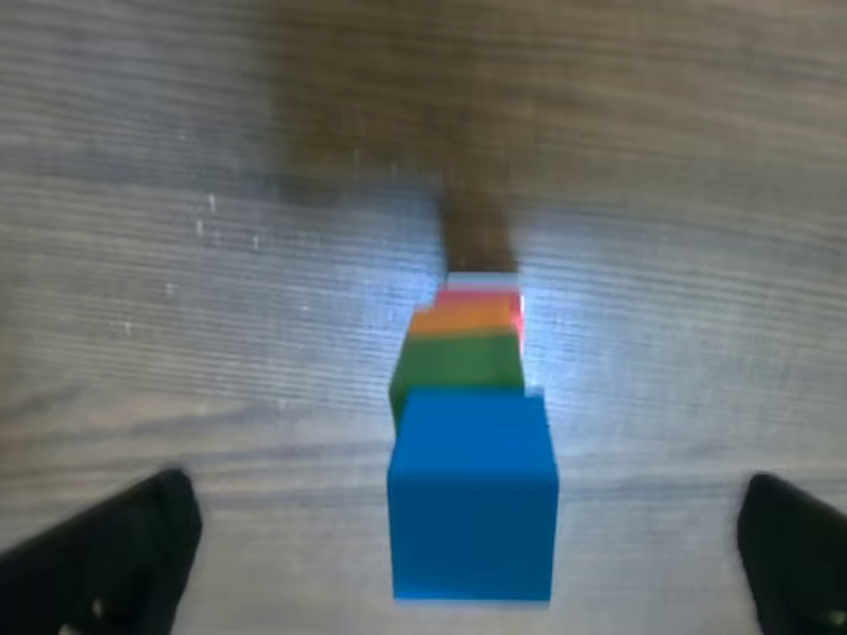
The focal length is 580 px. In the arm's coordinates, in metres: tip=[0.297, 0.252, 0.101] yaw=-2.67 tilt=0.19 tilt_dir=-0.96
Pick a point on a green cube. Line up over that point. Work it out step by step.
Green cube: pixel (459, 364)
Spot straight below the gripper: (467, 493)
Gap right in the image ≈ -0.004 m
Gap up in the image ≈ 0.010 m
Image right, in the arm's axes = (cos(yaw), sin(yaw)) = (cos(-2.67), sin(-2.67)) = (-0.891, -0.454)
Image up, in the arm's axes = (-sin(yaw), cos(yaw)) = (0.454, -0.891)
Move = gap right · image right + gap up · image up = -0.004 · (-0.891, -0.454) + 0.010 · (0.454, -0.891) = (0.008, -0.007) m
Target = tip + move = (0.297, 0.252) + (0.008, -0.007) = (0.305, 0.245) m
Distance to move = √(0.008² + (-0.007)²) = 0.011 m
Lined up before moving (within 0.02 m)? 0.011 < 0.02, so yes
